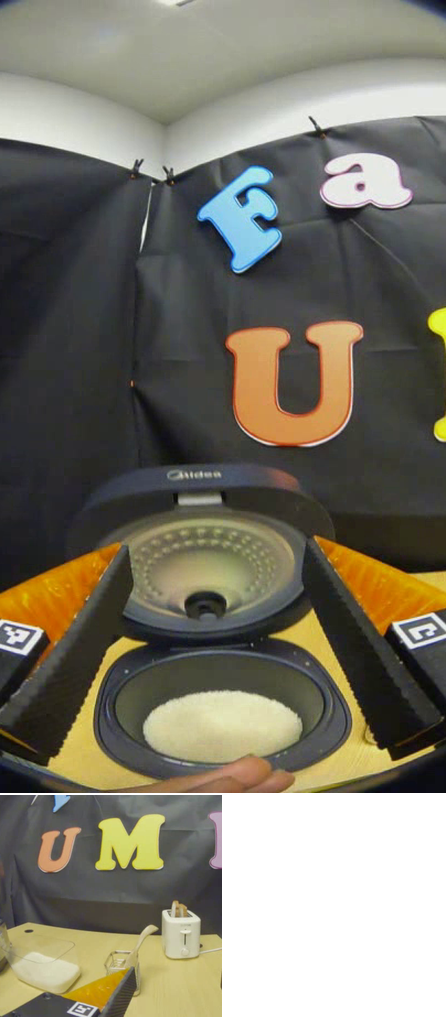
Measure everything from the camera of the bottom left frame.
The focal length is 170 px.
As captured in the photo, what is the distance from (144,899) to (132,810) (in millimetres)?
527

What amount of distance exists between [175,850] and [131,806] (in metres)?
0.376

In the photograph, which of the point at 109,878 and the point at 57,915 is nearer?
the point at 109,878

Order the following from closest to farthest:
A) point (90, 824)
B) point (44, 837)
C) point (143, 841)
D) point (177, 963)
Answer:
point (177, 963)
point (143, 841)
point (90, 824)
point (44, 837)

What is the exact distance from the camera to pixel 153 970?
0.478 metres

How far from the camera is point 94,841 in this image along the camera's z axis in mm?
875

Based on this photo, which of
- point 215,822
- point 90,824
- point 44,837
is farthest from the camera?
point 44,837

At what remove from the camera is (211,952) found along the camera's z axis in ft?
1.756

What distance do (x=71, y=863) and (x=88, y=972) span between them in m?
0.668

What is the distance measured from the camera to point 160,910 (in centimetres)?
76.0

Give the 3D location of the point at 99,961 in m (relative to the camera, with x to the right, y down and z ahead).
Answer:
(-0.053, 0.210, 0.580)

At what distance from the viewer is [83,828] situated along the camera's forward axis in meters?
0.904

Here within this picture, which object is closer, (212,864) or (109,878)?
(212,864)

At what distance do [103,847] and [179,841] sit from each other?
38.1cm

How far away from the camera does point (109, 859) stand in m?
0.841

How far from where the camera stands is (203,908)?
27.17 inches

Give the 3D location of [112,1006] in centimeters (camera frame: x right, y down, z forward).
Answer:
(-0.5, 6.5, 8.7)

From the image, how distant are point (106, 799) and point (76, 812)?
0.207 m

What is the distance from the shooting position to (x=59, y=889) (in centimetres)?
97.5

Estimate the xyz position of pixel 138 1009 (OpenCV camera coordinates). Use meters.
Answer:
(0.035, 0.247, 0.307)

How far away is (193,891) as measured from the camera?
687 millimetres

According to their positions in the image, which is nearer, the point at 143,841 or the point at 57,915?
the point at 143,841

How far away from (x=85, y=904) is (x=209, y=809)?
80.1 cm
